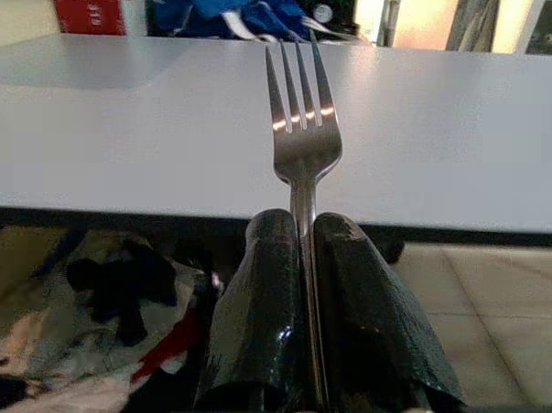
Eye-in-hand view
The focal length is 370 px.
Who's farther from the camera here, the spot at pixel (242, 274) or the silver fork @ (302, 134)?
The silver fork @ (302, 134) is farther.
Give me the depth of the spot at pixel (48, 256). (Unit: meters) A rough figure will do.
0.83 m from the camera.
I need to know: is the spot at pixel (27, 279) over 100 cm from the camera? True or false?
False.
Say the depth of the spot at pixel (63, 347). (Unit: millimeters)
The spot at pixel (63, 347) sits about 644 mm away.
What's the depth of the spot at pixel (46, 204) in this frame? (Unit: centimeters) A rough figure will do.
Its depth is about 22 cm.
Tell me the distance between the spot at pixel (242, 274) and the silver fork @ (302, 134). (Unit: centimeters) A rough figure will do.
I get 7 cm.
